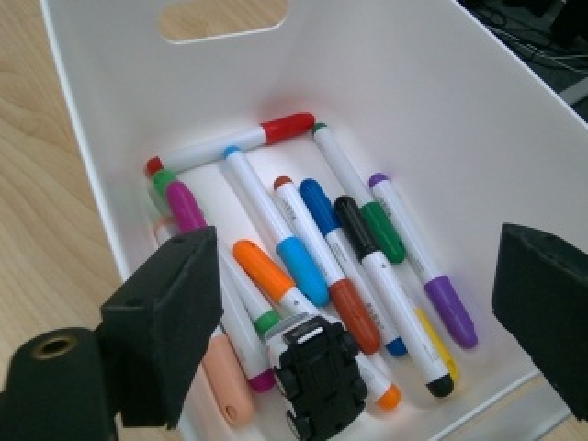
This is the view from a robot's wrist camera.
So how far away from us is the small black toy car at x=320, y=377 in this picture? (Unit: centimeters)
The small black toy car at x=320, y=377 sits about 19.5 cm away.
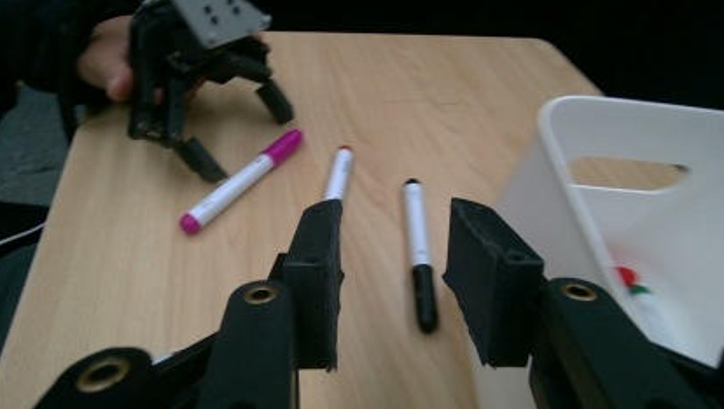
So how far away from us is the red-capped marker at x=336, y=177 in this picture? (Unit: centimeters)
The red-capped marker at x=336, y=177 sits about 31.7 cm away.
